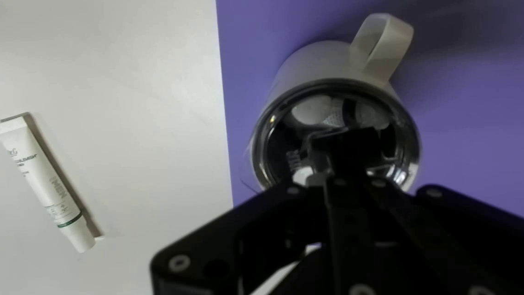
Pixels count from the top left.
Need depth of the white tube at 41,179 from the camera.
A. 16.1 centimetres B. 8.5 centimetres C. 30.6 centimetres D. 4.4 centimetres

C. 30.6 centimetres

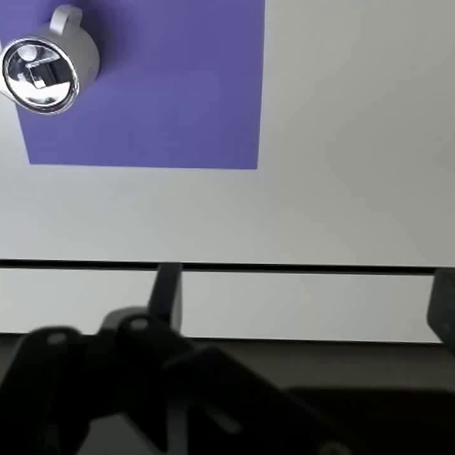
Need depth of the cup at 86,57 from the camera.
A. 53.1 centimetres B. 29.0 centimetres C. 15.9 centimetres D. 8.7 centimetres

A. 53.1 centimetres

